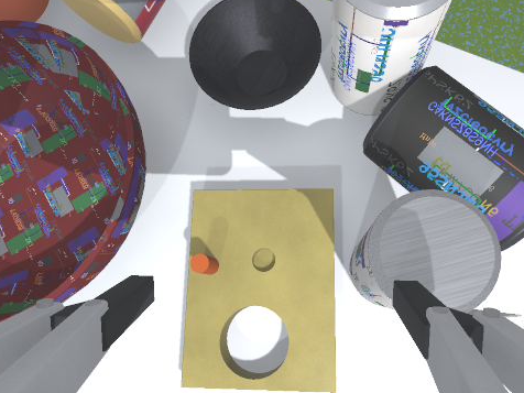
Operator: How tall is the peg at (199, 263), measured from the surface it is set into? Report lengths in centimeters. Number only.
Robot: 2.6
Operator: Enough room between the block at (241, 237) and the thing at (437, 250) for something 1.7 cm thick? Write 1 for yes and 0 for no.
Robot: 0
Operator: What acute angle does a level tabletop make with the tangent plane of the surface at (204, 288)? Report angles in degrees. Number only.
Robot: 0
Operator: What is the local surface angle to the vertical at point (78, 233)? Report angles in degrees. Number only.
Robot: 90
